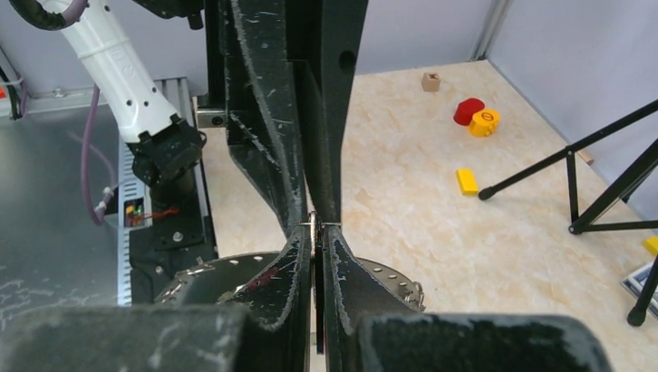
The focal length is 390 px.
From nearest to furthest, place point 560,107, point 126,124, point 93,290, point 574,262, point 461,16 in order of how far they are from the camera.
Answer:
point 126,124
point 93,290
point 574,262
point 560,107
point 461,16

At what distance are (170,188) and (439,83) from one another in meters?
0.58

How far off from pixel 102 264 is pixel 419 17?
0.79 m

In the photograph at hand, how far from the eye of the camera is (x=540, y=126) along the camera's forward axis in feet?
2.67

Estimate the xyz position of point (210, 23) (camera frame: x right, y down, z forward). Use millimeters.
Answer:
(-53, -73, 175)

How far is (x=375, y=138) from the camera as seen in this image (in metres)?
0.75

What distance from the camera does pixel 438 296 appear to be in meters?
0.55

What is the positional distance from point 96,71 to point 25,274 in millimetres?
291

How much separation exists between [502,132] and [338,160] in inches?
28.80

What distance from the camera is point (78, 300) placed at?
498 mm

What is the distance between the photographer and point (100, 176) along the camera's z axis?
0.63 meters

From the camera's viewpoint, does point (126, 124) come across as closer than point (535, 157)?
Yes

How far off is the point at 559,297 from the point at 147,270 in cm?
58.6

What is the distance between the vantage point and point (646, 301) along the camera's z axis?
529mm

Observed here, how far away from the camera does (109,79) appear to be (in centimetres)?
44.3

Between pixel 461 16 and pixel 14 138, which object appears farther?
pixel 461 16

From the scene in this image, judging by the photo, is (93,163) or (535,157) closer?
(93,163)

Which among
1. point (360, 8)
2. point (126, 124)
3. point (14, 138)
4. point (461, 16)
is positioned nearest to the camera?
point (360, 8)

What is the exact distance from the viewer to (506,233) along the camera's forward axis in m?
0.63

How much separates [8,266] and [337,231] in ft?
1.91

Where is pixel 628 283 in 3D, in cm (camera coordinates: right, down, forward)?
(45.0, 14.7, 58.3)

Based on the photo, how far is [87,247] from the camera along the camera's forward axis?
0.55 metres

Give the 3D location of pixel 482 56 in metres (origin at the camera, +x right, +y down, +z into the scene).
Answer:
(0.397, -0.335, 1.001)
